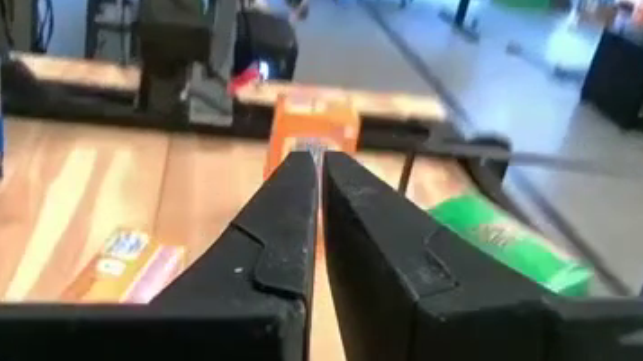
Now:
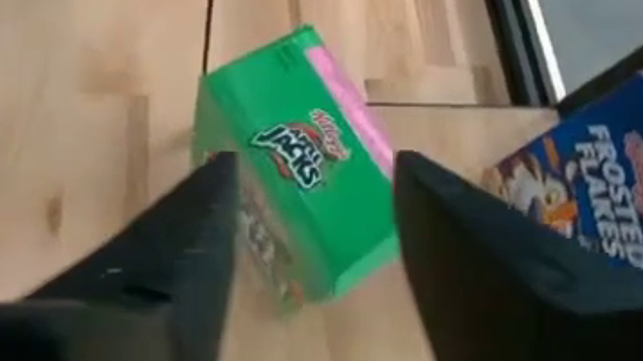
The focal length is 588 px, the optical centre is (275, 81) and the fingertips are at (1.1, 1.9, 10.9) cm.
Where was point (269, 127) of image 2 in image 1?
[475, 225]
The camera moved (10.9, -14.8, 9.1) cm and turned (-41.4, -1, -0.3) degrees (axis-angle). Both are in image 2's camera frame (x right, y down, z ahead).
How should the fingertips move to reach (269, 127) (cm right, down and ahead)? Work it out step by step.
Match in image 1: (475, 225)
Lens distortion: small
With the camera's turn undone = (475, 225) rotated by (41.4, 1, 0.3) degrees = (507, -226)
Parallax in y = -226 − 127 = -353 px
Pixels from centre = -226 − 81 = -307 px
Depth = (focal length × move down − pixels from centre × move ahead) ÷ parallax = (588 × (-14.8) − (-307) × 9.1) ÷ (-353) = (-8702.4 − (-2793.7)) ÷ (-353) = -5908.7 ÷ (-353) = 16.7 cm
Right of the camera = (x − centre x) × depth ÷ focal length = (269 − 275) × 16.7 ÷ 588 = -0.2 cm
Down from the camera = (y − centre y) × depth ÷ focal length = (127 − 81) × 16.7 ÷ 588 = 1.3 cm
Offset = (right, down, depth) − fingertips = (-0.2, 1.3, 16.7) − (1.1, 1.9, 10.9) = (-1.3, -0.6, 5.8) cm
Between the fingers? no
